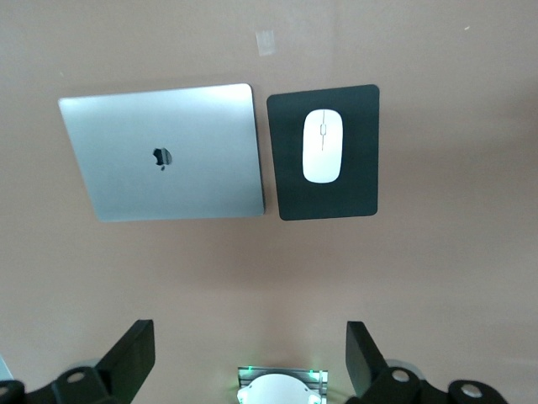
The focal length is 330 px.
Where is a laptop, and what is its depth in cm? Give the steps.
Location: (169, 153)
Endpoints: (156, 91), (166, 218)
Size in the image = sqrt((166 - 156)**2 + (218 - 91)**2) = 127 px
Actual size ~ 21.2 cm
Distance from the camera = focal length * actual size / size in the image = 330 * 21.2 / 127 = 55.1 cm
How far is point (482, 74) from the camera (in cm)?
44.1
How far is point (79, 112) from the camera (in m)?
0.504
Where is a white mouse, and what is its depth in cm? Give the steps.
Location: (324, 132)
Endpoints: (322, 109), (322, 183)
Size in the image = 183 - 109 = 74 px
Actual size ~ 11.1 cm
Distance from the camera = focal length * actual size / size in the image = 330 * 11.1 / 74 = 49.5 cm
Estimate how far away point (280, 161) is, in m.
0.518
